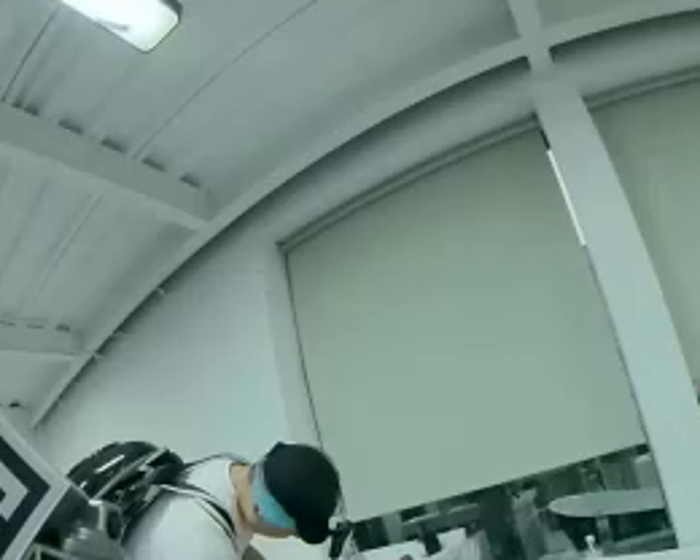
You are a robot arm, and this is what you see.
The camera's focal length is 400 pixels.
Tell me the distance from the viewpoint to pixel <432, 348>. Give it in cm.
186.3 cm
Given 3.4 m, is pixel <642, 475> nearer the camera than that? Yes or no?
yes
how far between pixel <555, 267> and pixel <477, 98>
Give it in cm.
91.6 cm
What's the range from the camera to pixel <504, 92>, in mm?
1897 mm
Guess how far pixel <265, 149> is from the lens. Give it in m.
2.432 m
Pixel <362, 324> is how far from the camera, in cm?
215.4 cm
